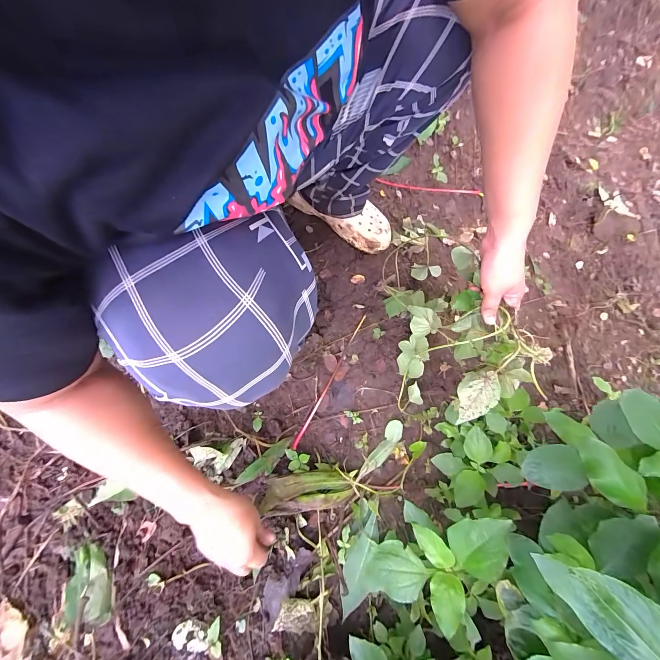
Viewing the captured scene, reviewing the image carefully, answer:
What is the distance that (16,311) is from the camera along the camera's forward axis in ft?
0.52

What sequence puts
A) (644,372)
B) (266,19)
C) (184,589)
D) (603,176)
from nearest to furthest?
(266,19) < (184,589) < (644,372) < (603,176)

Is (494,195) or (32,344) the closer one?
(32,344)

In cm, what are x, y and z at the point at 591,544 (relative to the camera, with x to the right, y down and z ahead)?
(24.0, 19.7, 27.3)

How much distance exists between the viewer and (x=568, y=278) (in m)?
0.89

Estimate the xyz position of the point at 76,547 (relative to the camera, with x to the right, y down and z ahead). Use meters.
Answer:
(-0.411, 0.353, 0.482)

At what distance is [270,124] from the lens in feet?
0.63

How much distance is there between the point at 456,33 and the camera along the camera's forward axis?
1.002 ft

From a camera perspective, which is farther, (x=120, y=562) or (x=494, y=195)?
(x=120, y=562)

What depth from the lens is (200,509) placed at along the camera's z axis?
353 millimetres

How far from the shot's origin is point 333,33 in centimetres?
20.8

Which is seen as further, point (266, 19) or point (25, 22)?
point (266, 19)

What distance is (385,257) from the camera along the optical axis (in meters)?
0.67

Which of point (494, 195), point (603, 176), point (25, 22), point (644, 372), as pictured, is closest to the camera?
point (25, 22)

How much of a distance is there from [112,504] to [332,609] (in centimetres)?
40.8

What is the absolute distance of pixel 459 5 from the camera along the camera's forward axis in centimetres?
25.4

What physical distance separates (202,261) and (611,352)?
1.03 meters

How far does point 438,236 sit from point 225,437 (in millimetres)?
707

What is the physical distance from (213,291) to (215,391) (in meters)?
0.07

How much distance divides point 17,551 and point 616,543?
2.748ft

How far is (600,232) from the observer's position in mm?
1013

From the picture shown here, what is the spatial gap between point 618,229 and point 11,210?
1499 mm

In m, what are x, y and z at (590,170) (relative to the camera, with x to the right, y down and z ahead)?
(0.961, -0.588, 1.097)
